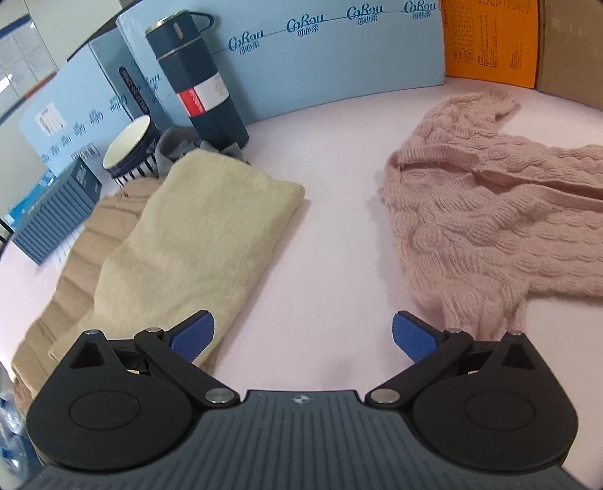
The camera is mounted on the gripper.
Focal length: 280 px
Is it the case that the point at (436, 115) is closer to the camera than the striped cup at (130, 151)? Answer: yes
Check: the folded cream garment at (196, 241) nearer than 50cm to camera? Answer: yes
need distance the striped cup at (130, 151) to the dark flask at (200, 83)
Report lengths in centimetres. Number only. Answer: 14.3
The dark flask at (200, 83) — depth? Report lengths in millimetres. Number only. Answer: 273
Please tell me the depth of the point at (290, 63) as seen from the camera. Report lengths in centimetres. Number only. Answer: 33.1
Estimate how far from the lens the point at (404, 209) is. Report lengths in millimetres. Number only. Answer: 228
